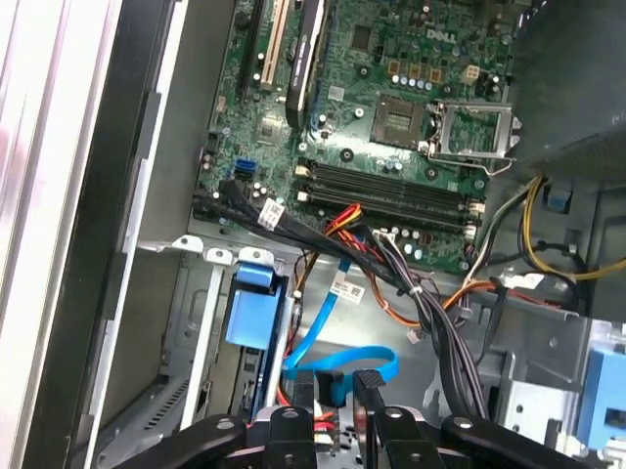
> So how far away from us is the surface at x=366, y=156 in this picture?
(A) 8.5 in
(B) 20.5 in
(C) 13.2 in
(C) 13.2 in
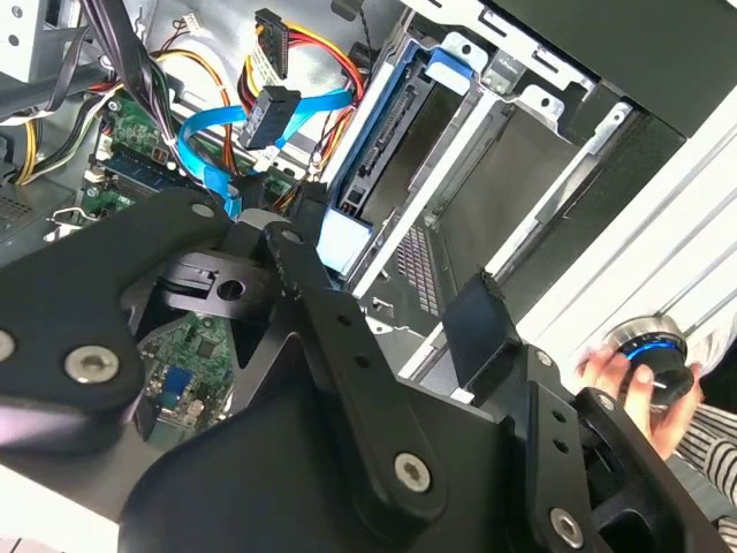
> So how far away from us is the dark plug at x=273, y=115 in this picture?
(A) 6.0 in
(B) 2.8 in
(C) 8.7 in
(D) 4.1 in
(A) 6.0 in
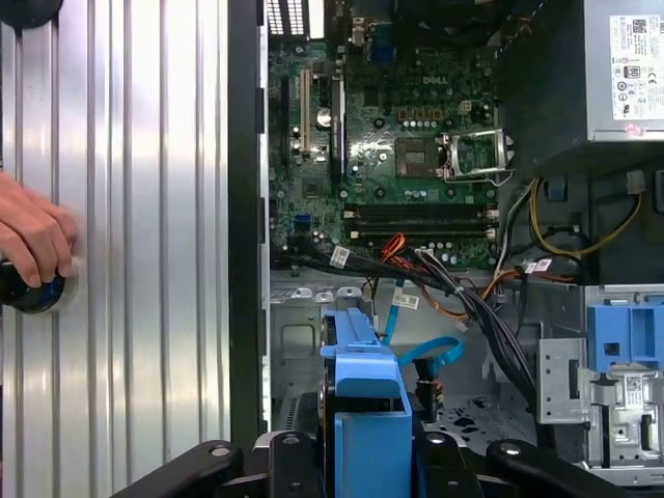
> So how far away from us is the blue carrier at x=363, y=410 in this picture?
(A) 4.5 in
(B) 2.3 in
(A) 4.5 in
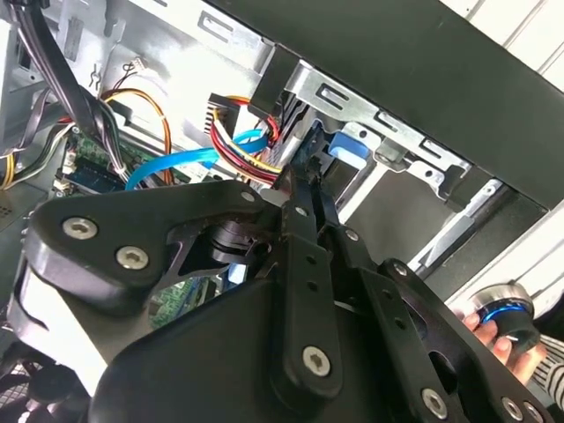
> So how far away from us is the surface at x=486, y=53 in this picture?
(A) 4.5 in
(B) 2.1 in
(A) 4.5 in
